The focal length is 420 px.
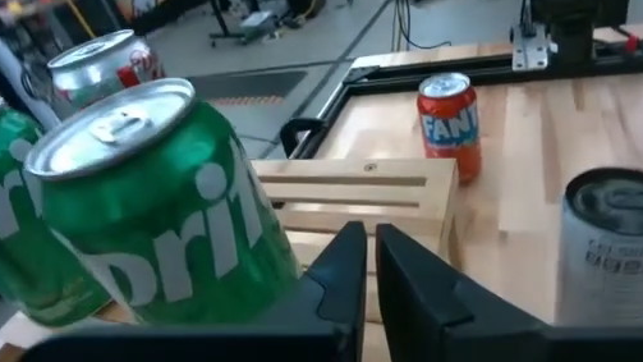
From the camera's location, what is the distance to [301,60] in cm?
341.5

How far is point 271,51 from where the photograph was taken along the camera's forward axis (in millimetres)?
3789

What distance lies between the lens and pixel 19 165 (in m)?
0.195

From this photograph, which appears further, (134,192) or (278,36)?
(278,36)

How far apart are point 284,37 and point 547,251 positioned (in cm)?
398.7

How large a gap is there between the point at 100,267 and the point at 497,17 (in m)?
3.444

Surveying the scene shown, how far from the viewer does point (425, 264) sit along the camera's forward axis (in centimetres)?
7.9

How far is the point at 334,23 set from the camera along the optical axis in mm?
3963

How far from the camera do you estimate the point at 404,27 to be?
128.0cm

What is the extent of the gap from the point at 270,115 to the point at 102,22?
2.423 meters

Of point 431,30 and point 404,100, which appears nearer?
point 404,100

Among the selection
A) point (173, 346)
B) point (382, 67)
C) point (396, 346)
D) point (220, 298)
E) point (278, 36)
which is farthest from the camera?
point (278, 36)

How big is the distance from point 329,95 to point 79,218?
8.913ft

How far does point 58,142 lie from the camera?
0.440ft

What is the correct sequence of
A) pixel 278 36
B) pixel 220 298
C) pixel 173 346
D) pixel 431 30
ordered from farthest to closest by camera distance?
pixel 278 36 → pixel 431 30 → pixel 220 298 → pixel 173 346

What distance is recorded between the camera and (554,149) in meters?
0.495

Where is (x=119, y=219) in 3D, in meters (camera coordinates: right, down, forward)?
(-0.057, 0.011, 0.119)

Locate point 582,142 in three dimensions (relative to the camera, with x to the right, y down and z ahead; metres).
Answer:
(0.316, -0.046, 0.488)

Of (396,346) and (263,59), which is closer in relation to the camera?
(396,346)

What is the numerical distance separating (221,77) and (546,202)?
11.451ft

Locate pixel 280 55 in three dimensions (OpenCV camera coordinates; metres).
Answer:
(-0.363, -1.118, 3.664)

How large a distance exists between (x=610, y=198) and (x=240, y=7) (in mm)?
5250

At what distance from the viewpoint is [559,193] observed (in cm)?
43.8
